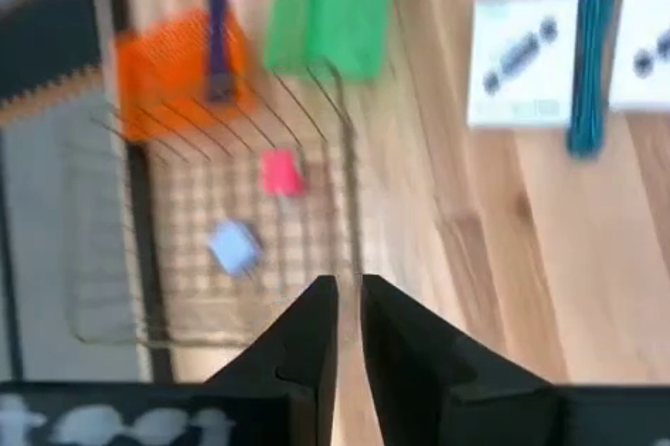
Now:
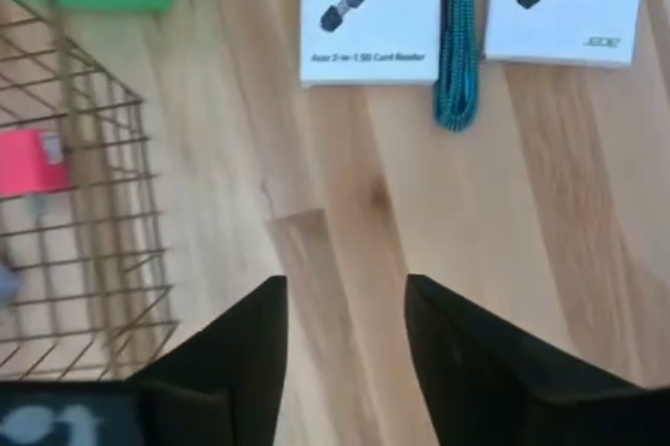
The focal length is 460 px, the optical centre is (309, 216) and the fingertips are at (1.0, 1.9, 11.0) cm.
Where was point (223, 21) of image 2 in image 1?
[414, 86]
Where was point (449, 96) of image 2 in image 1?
[579, 134]
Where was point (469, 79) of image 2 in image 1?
[595, 122]
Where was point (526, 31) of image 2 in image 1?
[642, 87]
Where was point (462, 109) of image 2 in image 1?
[590, 144]
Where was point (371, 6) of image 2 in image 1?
[521, 73]
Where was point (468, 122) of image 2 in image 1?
[595, 154]
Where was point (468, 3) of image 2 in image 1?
[595, 69]
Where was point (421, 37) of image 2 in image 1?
[558, 94]
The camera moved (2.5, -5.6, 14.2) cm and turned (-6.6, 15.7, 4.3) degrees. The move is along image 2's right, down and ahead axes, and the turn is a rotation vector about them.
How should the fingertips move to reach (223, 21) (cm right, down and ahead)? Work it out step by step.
Same point in image 1: (414, 86)
Lens distortion: small
With the camera's turn undone = (414, 86) rotated by (6.6, -15.7, -4.3) degrees = (276, 27)
Disparity in x = 276 − 223 = 53 px
Pixels from centre = 276 − 309 = -33 px
Depth = (focal length × move right − pixels from centre × move ahead) / disparity = (460 × 2.5 − (-33) × 14.2) / 53 = (1150 − (-468.6)) / 53 = 1618.6 / 53 = 30.5 cm
Right of the camera = (x − centre x) × depth / focal length = (223 − 309) × 30.5 / 460 = -5.7 cm
Down from the camera = (y − centre y) × depth / focal length = (21 − 216) × 30.5 / 460 = -12.9 cm
From the fingertips = (right, down, depth) − fingertips = (-5.7, -12.9, 30.5) − (1.0, 1.9, 11.0) = (-6.7, -14.8, 19.5) cm
Between the fingers? no
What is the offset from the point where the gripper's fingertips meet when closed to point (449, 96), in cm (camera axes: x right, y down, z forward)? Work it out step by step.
Same point in image 1: (579, 134)
Lens distortion: small, but the point shifts too little to triangulate reliably
Depth by eye ≈ 27.1 cm
Right of the camera = (x − centre x) × depth / focal length = (449 − 309) × 27.1 / 460 = 8.2 cm
Down from the camera = (y − centre y) × depth / focal length = (96 − 216) × 27.1 / 460 = -7.1 cm
From the fingertips = (right, down, depth) − fingertips = (8.2, -7.1, 27.1) − (1.0, 1.9, 11.0) = (7.2, -9.0, 16.1) cm
Between the fingers? no
